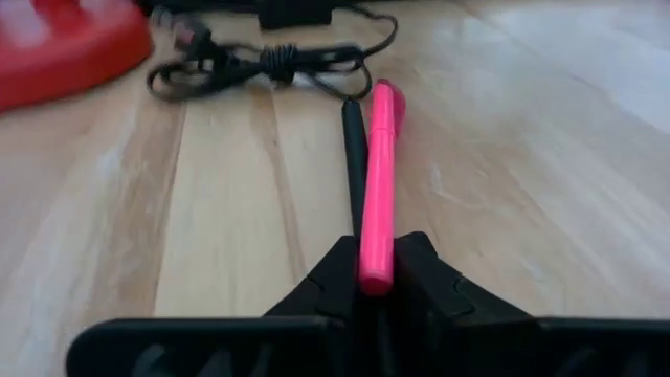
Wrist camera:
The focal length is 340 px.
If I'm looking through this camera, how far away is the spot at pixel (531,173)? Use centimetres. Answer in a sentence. It's 14.4 cm away.
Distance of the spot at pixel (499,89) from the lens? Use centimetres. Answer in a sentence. That's 19.8 cm.
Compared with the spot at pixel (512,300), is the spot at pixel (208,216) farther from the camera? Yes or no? Yes.
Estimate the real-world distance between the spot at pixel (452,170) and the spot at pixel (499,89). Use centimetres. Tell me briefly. 8.5 cm or so.
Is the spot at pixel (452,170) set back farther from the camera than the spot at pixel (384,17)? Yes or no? No.
